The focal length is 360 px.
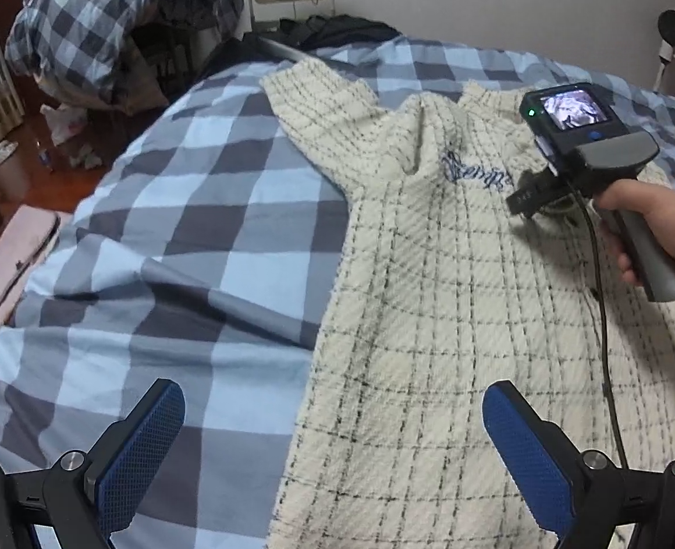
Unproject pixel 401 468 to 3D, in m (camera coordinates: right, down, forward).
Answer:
(0.043, 0.128, 0.210)

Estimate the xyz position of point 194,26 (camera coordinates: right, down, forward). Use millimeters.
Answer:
(-602, -1045, 1157)

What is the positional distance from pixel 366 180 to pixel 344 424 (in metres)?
0.243

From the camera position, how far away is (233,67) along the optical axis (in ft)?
2.331

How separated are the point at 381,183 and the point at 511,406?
0.295 metres

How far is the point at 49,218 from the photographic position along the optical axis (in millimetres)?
1128

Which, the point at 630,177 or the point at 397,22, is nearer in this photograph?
the point at 630,177

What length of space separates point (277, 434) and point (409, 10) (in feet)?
6.427

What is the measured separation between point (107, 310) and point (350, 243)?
247 mm

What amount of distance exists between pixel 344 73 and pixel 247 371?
596 mm

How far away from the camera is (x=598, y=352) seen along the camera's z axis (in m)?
0.244

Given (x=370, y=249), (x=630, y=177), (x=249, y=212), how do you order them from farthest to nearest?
(x=249, y=212) > (x=370, y=249) > (x=630, y=177)

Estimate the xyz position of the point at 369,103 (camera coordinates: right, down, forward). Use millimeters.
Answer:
(49, -264, 509)

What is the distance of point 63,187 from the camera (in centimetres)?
140.9

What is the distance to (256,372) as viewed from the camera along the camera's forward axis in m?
0.265

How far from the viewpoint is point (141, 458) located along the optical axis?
0.243ft

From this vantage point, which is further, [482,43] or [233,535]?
[482,43]

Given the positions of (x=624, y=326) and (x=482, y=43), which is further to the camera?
(x=482, y=43)

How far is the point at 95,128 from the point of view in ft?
5.767

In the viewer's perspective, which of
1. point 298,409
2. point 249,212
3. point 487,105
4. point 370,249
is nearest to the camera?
point 298,409

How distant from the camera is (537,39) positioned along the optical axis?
56.85 inches

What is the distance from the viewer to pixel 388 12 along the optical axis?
4.841ft

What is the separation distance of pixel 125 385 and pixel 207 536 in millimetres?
142
